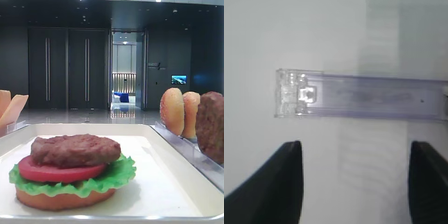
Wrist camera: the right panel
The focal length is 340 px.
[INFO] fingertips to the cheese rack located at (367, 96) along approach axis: 15 cm
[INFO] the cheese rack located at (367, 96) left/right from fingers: right by 1 cm
